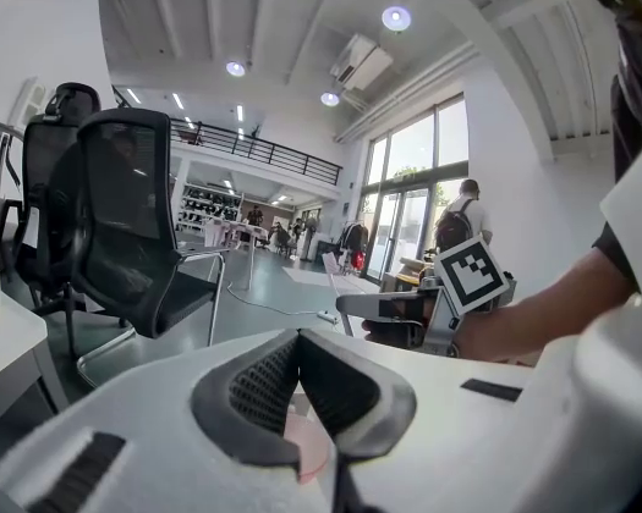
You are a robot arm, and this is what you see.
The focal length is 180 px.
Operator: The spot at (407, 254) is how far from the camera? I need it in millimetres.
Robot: 3821 millimetres.
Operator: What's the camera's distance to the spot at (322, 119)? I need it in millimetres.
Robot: Its depth is about 5415 millimetres.
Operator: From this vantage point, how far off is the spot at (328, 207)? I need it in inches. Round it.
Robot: Depth: 252 inches.
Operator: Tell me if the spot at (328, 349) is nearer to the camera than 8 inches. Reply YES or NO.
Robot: YES.
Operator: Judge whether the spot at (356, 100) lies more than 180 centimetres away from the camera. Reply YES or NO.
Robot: YES.
